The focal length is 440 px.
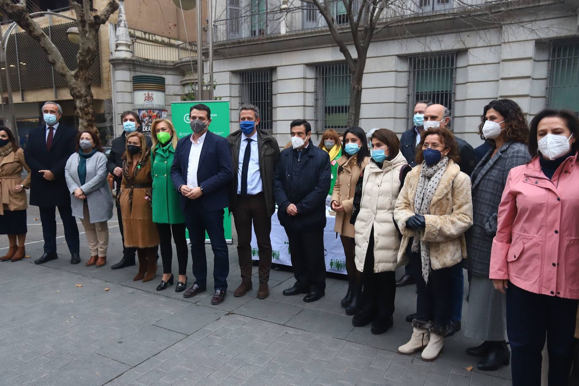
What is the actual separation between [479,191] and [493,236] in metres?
0.37

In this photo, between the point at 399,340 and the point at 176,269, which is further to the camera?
the point at 176,269

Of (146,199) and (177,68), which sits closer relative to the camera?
(146,199)

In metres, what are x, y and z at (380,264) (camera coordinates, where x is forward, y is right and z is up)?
(3.97, 0.82, -0.63)

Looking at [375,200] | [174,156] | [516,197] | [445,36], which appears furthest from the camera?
[445,36]

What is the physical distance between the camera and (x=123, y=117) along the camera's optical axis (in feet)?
21.0

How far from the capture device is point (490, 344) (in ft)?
12.4

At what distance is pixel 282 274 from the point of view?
622 cm

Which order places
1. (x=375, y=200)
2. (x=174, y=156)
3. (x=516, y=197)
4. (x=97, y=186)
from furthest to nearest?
(x=97, y=186) → (x=174, y=156) → (x=375, y=200) → (x=516, y=197)

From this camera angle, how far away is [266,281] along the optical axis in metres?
5.32

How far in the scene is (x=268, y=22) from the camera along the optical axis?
15.5 metres

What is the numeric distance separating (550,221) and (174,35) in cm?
2237

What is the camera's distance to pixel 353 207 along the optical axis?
460 cm

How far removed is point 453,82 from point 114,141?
406 inches

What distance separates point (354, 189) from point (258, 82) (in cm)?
1265

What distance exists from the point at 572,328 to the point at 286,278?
3.76 meters

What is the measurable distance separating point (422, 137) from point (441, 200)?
1.95ft

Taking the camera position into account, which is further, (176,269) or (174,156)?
(176,269)

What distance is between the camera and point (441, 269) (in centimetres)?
359

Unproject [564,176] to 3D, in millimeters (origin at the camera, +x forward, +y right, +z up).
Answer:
(2633, 1631, 99)

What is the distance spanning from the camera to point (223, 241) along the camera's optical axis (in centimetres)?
519

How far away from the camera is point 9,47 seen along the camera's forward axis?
2292 cm

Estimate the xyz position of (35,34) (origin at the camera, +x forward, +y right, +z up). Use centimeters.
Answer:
(1093, -626, 391)
